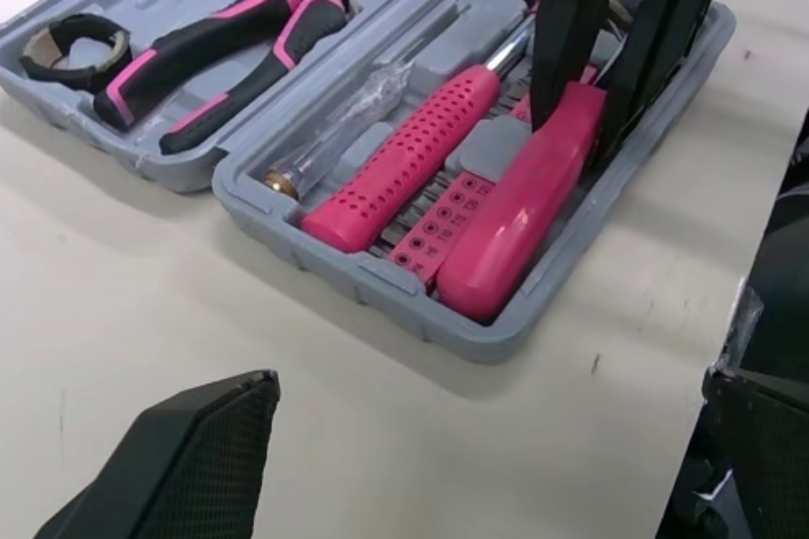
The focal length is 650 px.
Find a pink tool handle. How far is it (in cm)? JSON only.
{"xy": [480, 274], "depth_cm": 18.8}
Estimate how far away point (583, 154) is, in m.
0.207
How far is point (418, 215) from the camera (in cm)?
21.6
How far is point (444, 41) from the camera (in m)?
0.259
